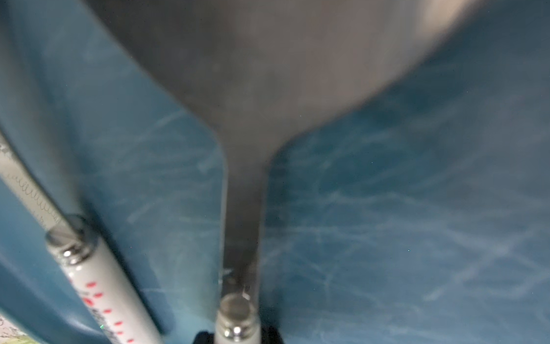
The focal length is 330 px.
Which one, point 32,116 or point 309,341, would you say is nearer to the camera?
point 32,116

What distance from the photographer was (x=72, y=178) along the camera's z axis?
55 mm

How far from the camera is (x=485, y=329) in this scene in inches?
2.75

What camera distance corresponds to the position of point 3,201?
6.9 cm

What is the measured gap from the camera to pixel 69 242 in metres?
0.062

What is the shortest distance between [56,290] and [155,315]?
0.135 ft

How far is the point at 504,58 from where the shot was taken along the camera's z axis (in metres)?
0.033

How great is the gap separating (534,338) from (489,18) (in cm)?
6.3

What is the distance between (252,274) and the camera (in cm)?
6.9

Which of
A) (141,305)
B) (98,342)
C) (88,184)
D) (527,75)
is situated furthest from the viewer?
(98,342)

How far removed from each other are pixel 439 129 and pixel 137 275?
75 millimetres

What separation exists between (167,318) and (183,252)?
0.047 m

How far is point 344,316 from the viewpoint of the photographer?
78 millimetres

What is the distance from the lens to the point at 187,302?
0.289 ft

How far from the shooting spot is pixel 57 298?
117 mm

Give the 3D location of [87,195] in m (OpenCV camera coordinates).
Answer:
(-0.035, 0.004, 0.058)

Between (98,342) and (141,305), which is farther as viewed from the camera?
(98,342)

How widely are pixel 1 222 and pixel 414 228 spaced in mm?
94

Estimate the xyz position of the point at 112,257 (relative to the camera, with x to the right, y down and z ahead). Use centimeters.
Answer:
(-3.8, 1.9, 7.4)

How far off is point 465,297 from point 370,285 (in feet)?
0.051

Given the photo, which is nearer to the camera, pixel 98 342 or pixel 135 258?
pixel 135 258

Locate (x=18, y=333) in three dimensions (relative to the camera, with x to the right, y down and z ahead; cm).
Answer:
(-16.1, 9.5, 19.1)

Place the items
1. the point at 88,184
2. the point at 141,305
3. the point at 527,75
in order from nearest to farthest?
the point at 527,75, the point at 88,184, the point at 141,305
